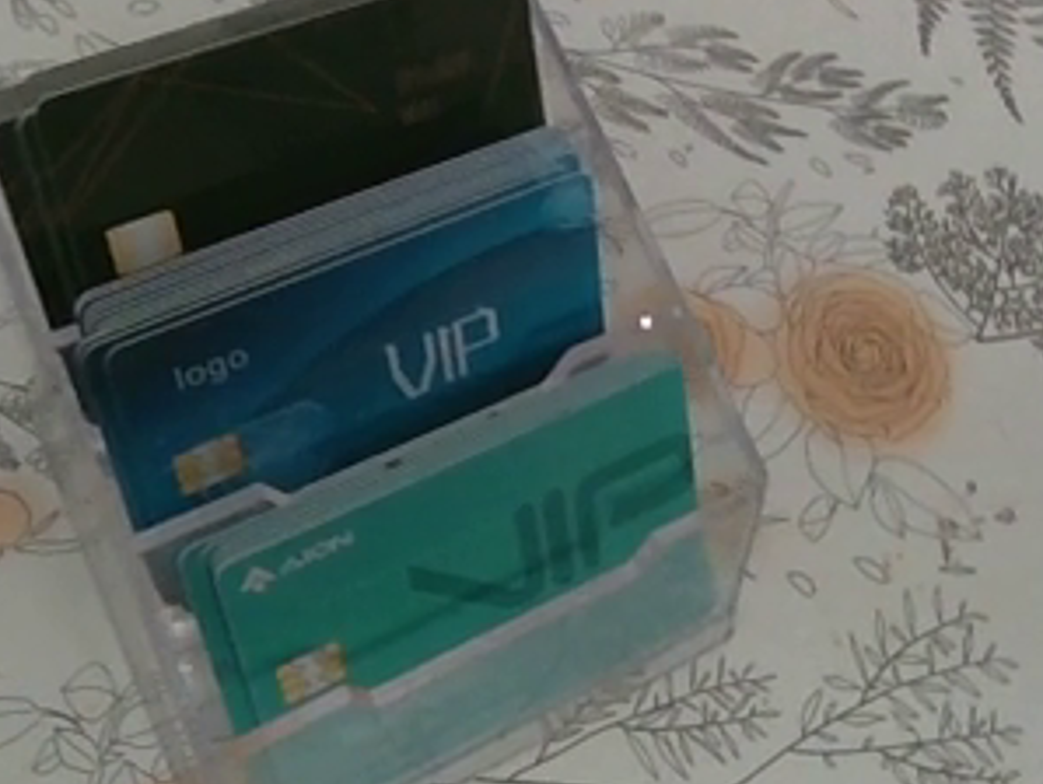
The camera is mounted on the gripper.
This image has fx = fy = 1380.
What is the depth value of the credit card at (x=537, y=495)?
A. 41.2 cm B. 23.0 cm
B
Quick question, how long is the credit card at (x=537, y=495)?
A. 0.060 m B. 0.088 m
B
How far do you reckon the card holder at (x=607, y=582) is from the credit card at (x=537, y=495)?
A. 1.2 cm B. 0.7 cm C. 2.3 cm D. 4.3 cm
C
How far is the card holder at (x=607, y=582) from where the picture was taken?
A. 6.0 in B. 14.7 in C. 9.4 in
C
